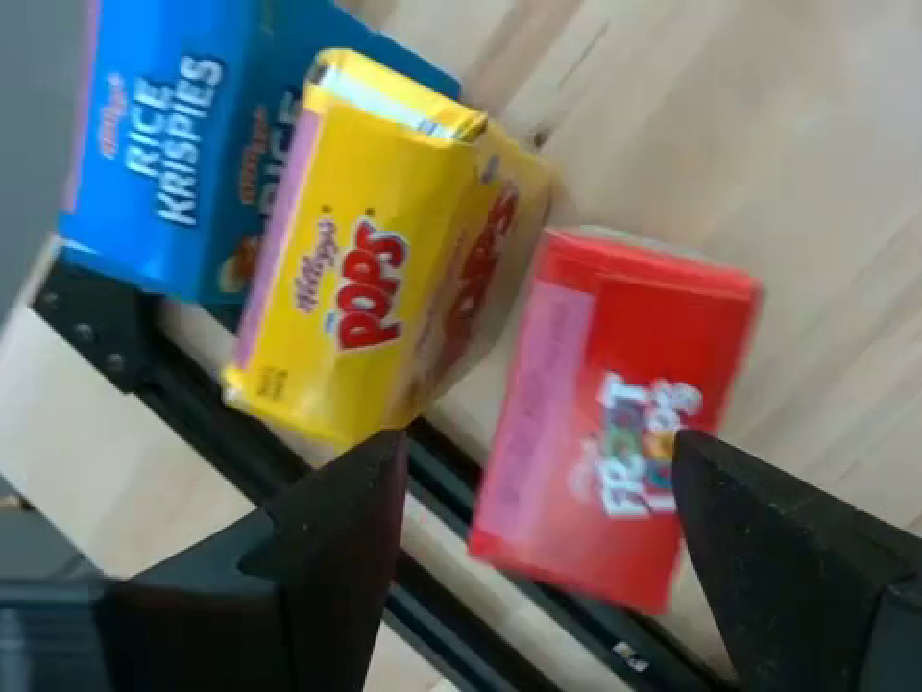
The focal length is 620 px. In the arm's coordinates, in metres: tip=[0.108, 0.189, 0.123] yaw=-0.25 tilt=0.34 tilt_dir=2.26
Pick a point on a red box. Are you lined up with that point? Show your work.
Red box: pixel (613, 443)
Going straight down, the gripper lands at: (565, 437)
Offset right in the picture: about 0.009 m
Offset up in the picture: about -0.001 m
Picture right, in the arm's axes = (cos(yaw), sin(yaw)) = (cos(-0.25), sin(-0.25)) = (0.969, -0.247)
Picture up, in the arm's axes = (-sin(yaw), cos(yaw)) = (0.247, 0.969)
Move = offset right * picture right + offset up * picture up = 0.009 * (0.969, -0.247) + (-0.001) * (0.247, 0.969) = (0.008, -0.003) m
New position = tip + move = (0.108, 0.189) + (0.008, -0.003) = (0.116, 0.186) m
Length of the move = sqrt(0.008^2 + (-0.003)^2) = 0.009 m
Lined up (within 0.02 m)? 0.009 < 0.02, so yes
